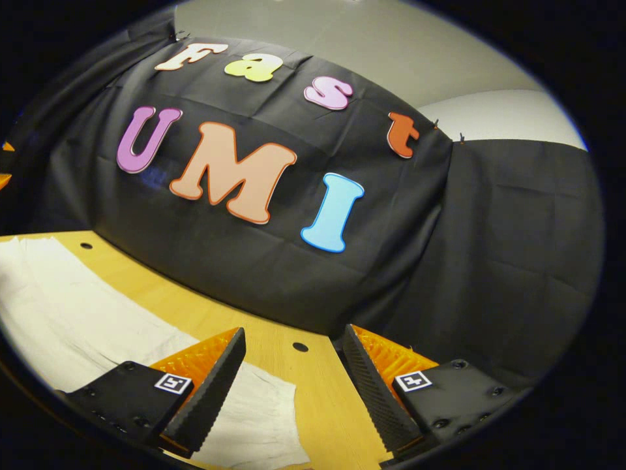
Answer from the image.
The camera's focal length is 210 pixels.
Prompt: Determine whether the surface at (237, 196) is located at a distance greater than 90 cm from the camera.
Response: no

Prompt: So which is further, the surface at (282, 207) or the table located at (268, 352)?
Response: the surface at (282, 207)

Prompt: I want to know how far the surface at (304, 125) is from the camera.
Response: about 62.6 cm

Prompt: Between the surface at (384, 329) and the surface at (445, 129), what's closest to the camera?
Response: the surface at (384, 329)

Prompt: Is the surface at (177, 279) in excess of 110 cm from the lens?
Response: no

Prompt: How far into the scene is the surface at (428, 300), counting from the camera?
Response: about 76.5 cm

